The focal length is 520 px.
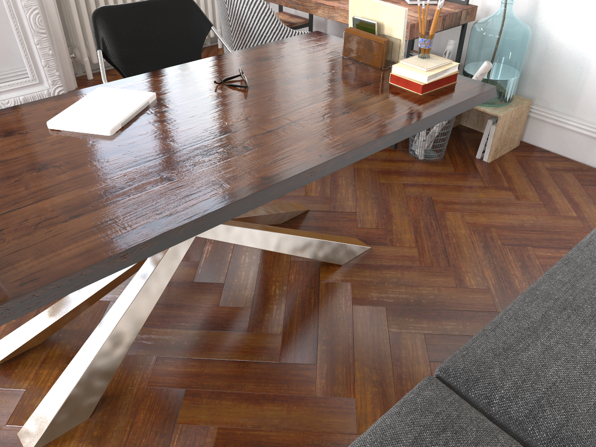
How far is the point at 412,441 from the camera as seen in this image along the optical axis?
1.19 metres

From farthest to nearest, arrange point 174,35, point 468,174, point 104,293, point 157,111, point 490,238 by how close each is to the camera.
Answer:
point 468,174
point 174,35
point 490,238
point 104,293
point 157,111

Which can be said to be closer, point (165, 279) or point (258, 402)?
point (258, 402)

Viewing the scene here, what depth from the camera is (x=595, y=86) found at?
286 cm

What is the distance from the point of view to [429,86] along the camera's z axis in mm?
1907

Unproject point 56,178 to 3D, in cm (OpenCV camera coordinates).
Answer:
(-66, -15, 140)

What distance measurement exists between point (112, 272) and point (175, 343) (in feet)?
2.76

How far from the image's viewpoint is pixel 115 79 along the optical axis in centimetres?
410

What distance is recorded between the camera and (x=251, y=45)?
3.00 metres

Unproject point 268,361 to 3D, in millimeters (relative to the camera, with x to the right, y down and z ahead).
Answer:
(-105, 455, 1848)

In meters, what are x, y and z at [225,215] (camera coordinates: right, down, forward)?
(-0.18, -0.05, 1.30)

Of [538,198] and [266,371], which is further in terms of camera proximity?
[538,198]

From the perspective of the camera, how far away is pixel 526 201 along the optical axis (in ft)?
8.90

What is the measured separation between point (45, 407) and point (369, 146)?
130 centimetres

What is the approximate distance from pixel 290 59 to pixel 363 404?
1424 millimetres

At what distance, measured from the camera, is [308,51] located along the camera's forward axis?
2300mm

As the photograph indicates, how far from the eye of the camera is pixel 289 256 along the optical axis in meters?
2.33

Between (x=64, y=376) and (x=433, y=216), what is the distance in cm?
180

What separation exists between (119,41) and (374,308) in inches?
69.5

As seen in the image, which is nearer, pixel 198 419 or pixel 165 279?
pixel 198 419

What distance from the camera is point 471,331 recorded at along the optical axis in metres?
1.97

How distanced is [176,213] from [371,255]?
49.3 inches

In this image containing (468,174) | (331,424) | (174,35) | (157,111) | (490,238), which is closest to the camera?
(331,424)
